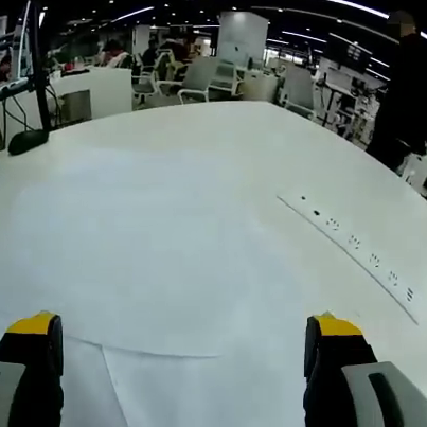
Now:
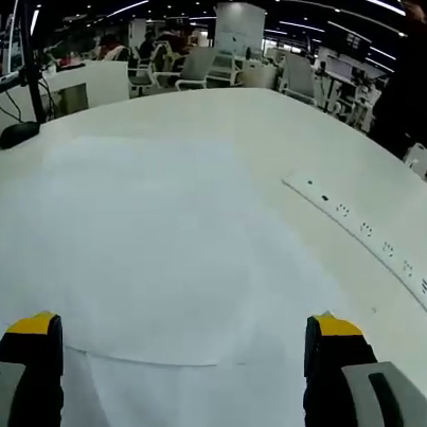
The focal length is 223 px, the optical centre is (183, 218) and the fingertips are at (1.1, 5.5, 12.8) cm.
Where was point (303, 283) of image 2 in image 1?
[292, 290]
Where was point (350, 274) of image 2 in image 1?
[336, 283]
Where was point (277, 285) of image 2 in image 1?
[268, 291]
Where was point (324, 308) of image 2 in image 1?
[323, 309]
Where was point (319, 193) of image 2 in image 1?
[311, 208]
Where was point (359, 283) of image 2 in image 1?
[345, 291]
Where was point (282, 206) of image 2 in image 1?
[276, 220]
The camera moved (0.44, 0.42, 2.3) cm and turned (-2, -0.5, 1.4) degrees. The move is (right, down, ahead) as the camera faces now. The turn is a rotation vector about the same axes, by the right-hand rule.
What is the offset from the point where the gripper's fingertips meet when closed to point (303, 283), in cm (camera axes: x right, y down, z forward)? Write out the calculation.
Match in image 1: (292, 290)
Lens distortion: too large to triangulate
Depth by eye ≈ 16.2 cm
Right of the camera ≈ 10.0 cm
Down from the camera ≈ 5.4 cm
Offset = (right, down, depth) - fingertips = (10.0, 5.4, 16.2) - (1.1, 5.5, 12.8) = (8.9, -0.1, 3.4) cm
Between the fingers? no
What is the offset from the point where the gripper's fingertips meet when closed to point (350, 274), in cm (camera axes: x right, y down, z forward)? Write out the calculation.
Match in image 1: (336, 283)
Lens distortion: too large to triangulate
Depth by eye ≈ 16.6 cm
Right of the camera ≈ 16.0 cm
Down from the camera ≈ 5.4 cm
Offset = (right, down, depth) - fingertips = (16.0, 5.4, 16.6) - (1.1, 5.5, 12.8) = (14.9, -0.1, 3.8) cm
Between the fingers? no
